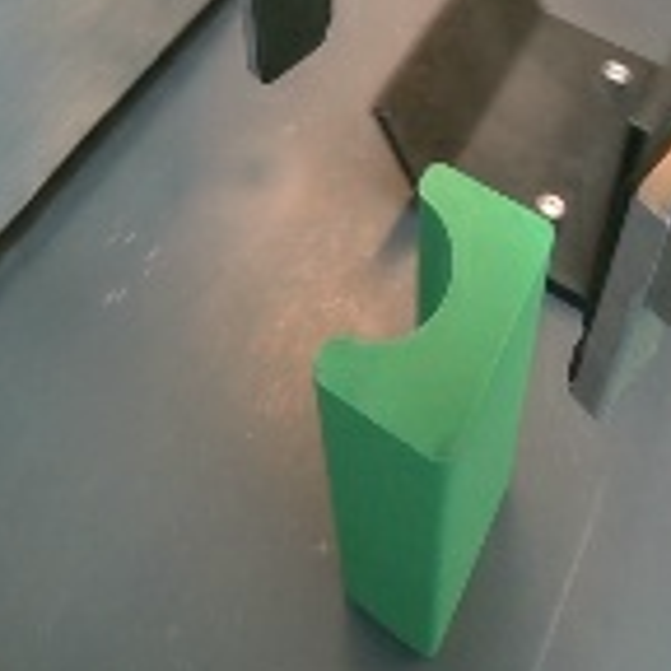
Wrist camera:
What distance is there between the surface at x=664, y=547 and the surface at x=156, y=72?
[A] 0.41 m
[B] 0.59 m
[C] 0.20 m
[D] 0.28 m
[D]
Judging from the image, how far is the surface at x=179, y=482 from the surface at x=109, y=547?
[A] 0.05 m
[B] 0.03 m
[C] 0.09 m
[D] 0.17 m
[B]
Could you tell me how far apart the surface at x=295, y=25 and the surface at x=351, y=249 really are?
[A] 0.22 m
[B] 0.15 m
[B]
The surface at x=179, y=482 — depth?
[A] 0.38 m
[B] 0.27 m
[B]
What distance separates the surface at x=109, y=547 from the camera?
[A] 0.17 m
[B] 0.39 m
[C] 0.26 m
[C]
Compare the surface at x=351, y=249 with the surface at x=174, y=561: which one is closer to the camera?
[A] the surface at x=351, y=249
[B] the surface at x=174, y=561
[B]
